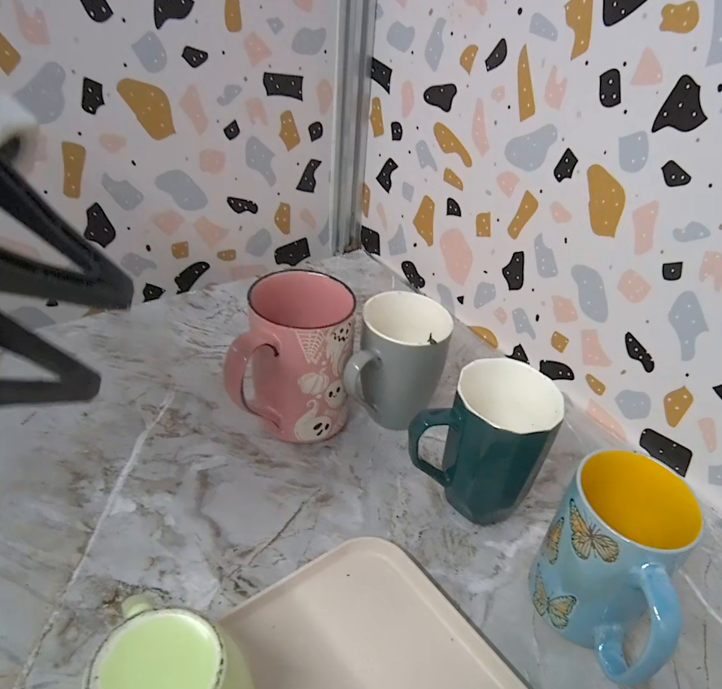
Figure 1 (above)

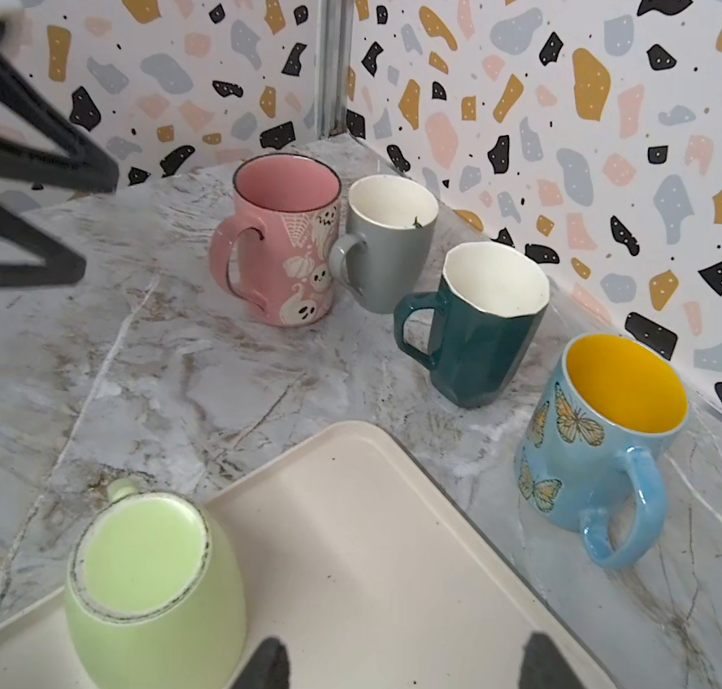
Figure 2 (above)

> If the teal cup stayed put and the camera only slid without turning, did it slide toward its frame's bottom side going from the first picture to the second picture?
yes
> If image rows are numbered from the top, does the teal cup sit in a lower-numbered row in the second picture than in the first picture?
yes
